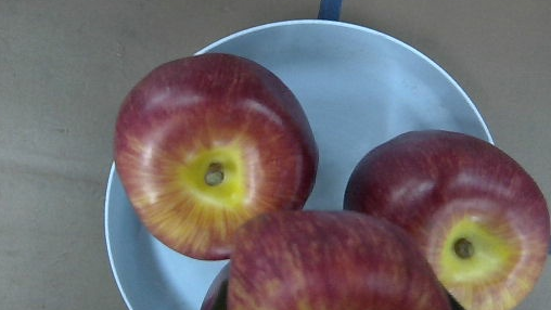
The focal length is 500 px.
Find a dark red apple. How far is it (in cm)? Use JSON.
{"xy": [337, 300], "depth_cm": 11.0}
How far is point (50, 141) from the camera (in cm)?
23.5
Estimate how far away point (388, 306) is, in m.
0.112
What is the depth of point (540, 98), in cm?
24.3
